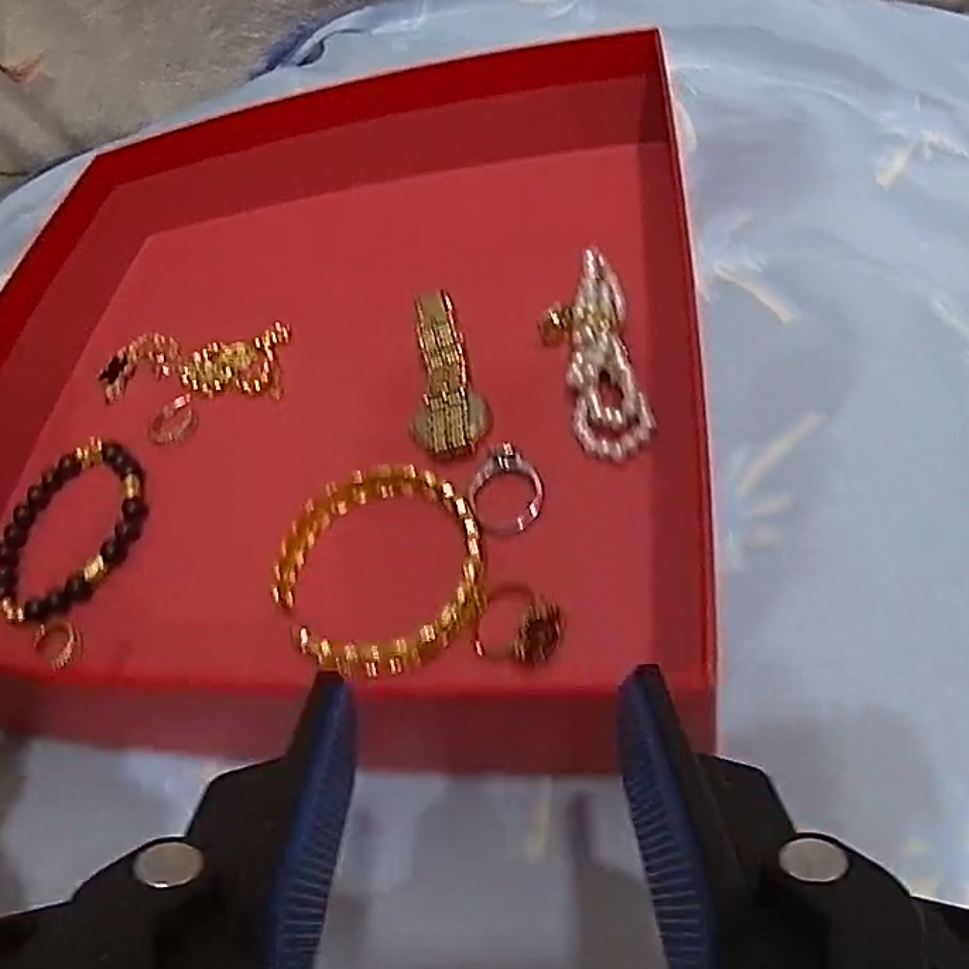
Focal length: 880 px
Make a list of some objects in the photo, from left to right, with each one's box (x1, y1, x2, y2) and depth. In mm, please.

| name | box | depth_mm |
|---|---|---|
| gold chain jewelry | [97, 322, 290, 444] | 293 |
| gold ring | [148, 391, 198, 445] | 286 |
| gold bangle bracelet | [273, 465, 486, 678] | 206 |
| gold chain jewelry | [410, 291, 490, 462] | 246 |
| gold ring | [472, 582, 565, 667] | 203 |

